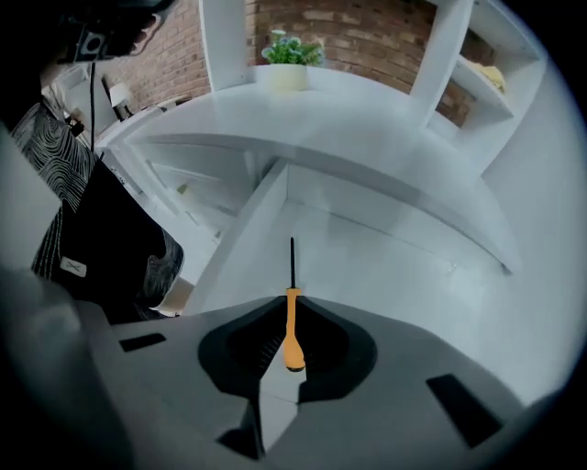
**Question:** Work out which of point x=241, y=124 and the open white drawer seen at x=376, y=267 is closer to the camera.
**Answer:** point x=241, y=124

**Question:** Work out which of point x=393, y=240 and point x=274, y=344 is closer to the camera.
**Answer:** point x=274, y=344

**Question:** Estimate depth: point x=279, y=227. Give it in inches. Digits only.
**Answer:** 7.8

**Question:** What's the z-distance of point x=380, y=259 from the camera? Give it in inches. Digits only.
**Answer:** 7.5

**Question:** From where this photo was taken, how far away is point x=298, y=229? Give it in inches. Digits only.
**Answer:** 7.8

